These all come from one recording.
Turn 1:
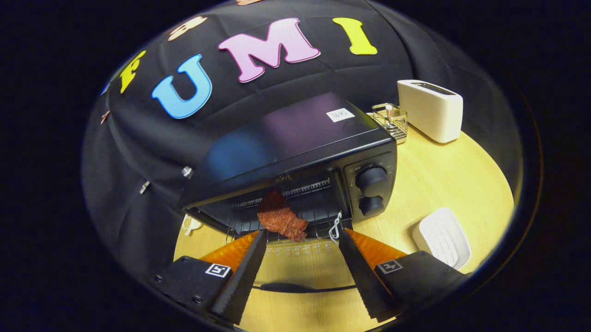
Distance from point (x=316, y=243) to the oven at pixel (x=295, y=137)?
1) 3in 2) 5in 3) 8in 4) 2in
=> 3)
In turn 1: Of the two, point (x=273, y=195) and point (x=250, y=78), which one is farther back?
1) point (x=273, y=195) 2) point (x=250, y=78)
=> 2)
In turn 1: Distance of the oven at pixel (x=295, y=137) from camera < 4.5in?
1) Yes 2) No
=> 2)
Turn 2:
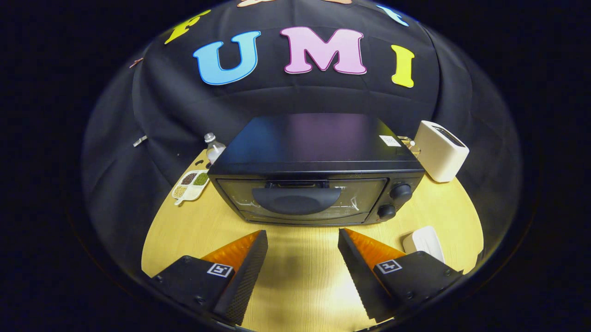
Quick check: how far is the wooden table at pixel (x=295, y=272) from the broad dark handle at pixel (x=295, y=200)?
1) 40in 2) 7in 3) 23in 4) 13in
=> 2)
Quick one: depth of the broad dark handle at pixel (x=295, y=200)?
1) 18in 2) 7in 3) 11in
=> 2)
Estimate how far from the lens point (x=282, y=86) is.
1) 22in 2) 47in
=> 1)
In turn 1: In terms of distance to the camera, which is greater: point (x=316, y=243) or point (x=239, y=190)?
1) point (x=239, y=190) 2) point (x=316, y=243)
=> 2)
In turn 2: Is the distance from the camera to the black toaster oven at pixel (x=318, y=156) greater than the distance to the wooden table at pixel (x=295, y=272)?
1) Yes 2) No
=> 2)
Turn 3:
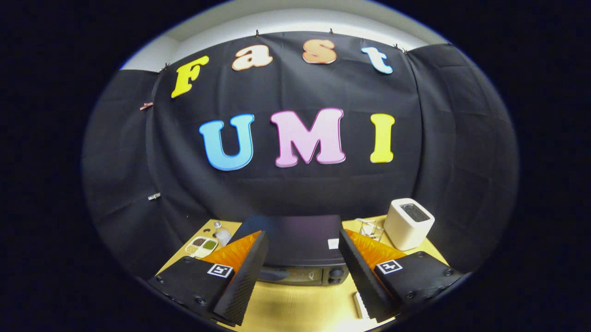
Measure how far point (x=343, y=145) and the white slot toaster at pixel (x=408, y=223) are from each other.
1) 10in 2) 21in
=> 2)
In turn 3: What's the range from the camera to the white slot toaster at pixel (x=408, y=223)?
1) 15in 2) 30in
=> 1)
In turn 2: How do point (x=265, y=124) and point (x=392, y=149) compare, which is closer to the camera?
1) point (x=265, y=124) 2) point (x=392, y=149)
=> 2)
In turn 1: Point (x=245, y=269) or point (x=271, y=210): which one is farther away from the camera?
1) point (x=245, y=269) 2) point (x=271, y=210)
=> 2)
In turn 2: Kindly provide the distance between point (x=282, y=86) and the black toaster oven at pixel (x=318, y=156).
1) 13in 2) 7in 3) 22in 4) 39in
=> 3)
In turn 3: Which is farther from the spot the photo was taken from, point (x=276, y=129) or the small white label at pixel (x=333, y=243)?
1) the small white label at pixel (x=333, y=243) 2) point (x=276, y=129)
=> 2)
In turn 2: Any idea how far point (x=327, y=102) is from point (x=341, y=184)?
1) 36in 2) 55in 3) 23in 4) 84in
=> 3)
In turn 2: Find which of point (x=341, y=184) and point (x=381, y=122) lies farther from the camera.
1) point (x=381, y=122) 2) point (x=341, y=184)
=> 1)
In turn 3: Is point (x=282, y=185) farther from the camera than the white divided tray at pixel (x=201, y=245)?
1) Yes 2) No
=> 1)
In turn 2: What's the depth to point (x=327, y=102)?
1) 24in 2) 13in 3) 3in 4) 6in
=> 1)
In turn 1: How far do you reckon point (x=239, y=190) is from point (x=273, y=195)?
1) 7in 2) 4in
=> 2)
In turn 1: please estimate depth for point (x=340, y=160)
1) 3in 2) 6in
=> 2)
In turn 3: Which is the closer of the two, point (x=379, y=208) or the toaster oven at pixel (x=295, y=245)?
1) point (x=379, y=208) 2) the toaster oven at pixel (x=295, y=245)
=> 2)
